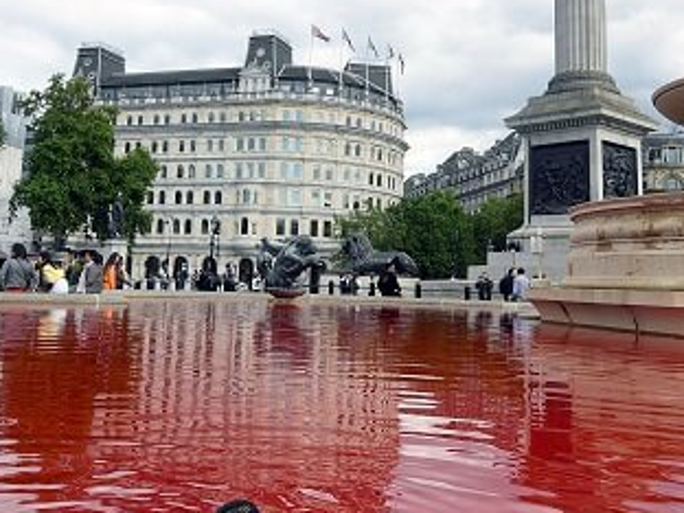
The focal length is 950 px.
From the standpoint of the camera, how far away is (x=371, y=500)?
4.28 metres

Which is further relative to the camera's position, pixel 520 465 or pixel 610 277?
pixel 610 277

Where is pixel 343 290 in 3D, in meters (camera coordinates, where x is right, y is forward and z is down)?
(0.05, 43.13, 1.40)

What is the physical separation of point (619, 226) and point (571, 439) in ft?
30.0

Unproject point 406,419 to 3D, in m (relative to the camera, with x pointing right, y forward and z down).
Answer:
(0.43, 6.54, 1.07)

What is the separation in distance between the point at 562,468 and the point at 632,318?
912 centimetres

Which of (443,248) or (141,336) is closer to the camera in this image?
(141,336)

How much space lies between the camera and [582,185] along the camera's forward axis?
35480mm

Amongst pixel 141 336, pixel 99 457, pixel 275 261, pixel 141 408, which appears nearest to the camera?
pixel 99 457

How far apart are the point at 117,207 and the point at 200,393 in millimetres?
39819

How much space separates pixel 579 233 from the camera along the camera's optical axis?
15.9 m

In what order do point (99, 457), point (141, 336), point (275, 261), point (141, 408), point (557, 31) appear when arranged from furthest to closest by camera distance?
point (557, 31) > point (275, 261) > point (141, 336) > point (141, 408) > point (99, 457)

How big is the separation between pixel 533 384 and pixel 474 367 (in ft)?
5.44

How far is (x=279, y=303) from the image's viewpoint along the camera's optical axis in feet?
99.4

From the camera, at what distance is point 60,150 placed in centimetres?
5336

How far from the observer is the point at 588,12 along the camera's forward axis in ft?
123

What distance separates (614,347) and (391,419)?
6.36 meters

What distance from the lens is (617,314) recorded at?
14104 millimetres

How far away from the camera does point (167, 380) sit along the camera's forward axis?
851cm

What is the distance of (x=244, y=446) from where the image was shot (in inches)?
216

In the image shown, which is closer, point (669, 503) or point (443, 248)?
point (669, 503)

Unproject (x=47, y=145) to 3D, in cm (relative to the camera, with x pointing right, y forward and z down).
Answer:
(-1675, 5336, -638)

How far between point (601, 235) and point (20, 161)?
61.2 metres
